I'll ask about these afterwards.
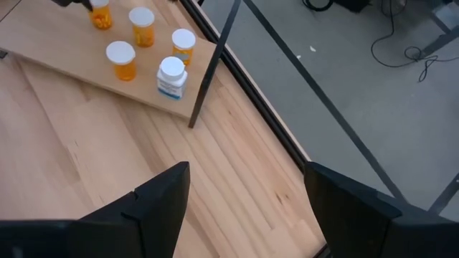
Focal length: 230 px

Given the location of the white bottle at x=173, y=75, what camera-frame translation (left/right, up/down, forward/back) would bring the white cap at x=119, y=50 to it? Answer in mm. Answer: 95mm right / 44mm down / 10mm back
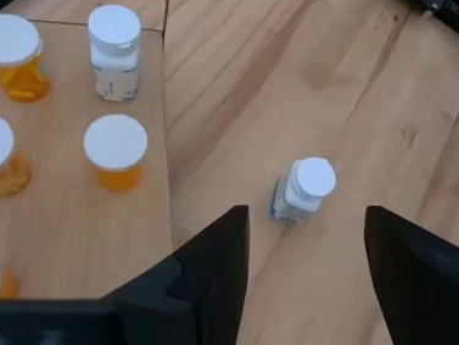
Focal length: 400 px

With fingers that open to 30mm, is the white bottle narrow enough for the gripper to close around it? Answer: No
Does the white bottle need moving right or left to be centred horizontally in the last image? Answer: Left
